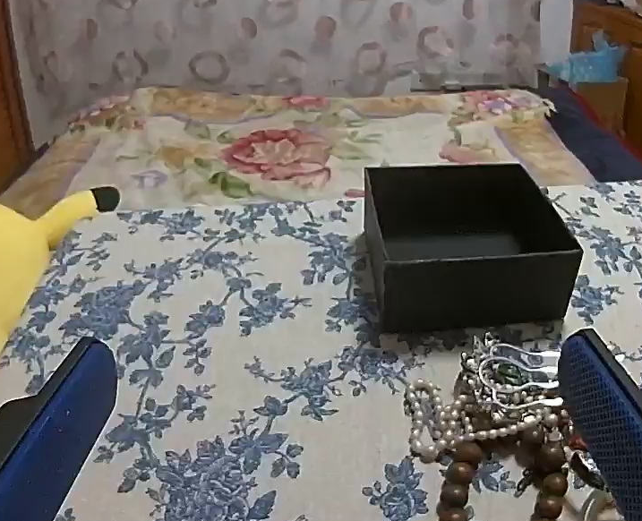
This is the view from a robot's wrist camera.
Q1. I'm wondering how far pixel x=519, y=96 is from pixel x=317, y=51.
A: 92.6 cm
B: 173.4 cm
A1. A

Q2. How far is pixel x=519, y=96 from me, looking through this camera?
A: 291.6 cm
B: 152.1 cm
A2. B

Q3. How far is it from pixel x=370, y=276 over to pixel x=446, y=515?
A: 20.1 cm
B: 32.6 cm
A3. A

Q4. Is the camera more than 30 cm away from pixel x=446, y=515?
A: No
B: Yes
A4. A

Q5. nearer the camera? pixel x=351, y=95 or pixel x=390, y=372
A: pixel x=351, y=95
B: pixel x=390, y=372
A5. B

